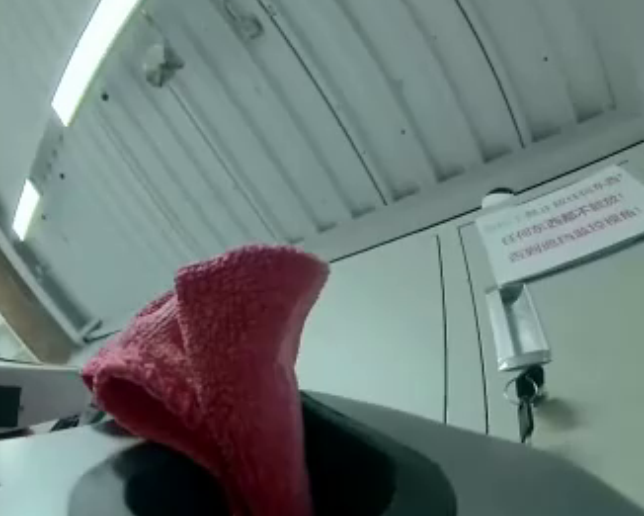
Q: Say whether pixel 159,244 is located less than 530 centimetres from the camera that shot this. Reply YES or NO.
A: YES
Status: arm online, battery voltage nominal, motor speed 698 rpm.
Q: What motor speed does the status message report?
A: 698 rpm
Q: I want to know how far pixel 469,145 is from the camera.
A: Estimated at 132 centimetres.
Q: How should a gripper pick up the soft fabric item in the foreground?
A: Pinch a fold of it firmly and lift slowly so it doesn't slip or snag.
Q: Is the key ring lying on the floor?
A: No, it hangs from a lock.
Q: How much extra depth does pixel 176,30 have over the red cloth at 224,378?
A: by 121 centimetres
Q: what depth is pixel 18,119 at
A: Looks like 186 centimetres.
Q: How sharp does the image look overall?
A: Somewhat soft and blurry.
